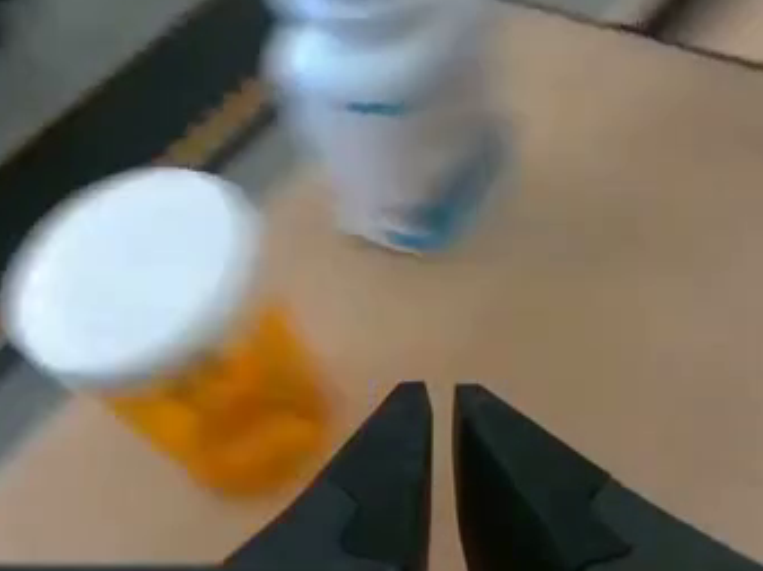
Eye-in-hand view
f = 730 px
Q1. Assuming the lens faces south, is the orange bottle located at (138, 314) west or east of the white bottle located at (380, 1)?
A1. east

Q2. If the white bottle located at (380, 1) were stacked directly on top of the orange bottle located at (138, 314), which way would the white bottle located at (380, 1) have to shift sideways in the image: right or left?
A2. left

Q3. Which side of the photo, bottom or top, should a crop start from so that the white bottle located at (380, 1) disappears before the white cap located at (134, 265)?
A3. top

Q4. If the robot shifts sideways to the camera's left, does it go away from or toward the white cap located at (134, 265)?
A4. toward

